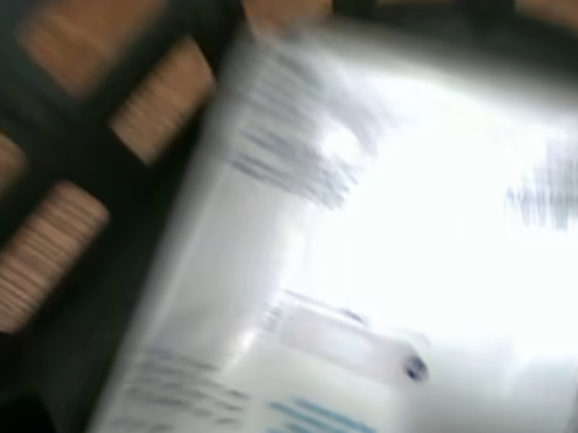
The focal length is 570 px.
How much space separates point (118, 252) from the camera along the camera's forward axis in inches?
4.11

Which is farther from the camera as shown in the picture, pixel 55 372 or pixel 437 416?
pixel 55 372

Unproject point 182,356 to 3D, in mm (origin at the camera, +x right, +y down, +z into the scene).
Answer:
(-16, 22, 92)

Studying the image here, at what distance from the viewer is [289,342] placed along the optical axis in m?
0.09

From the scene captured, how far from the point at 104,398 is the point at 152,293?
18 mm

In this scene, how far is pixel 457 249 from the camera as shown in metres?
0.09

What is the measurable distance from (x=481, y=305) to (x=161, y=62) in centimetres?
6.4

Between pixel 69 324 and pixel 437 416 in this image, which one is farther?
pixel 69 324

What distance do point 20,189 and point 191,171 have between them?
2.6cm

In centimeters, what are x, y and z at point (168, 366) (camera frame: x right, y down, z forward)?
(-1.9, 2.4, 9.2)

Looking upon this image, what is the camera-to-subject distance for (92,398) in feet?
0.32

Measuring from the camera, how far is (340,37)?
10.2 centimetres

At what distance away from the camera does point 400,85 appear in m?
0.10

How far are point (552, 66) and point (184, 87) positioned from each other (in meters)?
0.07

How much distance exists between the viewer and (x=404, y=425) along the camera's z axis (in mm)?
82

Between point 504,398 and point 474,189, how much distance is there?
32 millimetres

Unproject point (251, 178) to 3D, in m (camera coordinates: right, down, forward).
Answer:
(-0.006, -0.006, 0.097)

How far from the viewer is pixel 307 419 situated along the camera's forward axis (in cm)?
8.5

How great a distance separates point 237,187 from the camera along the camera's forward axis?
97 millimetres

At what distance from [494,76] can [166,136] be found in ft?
0.19
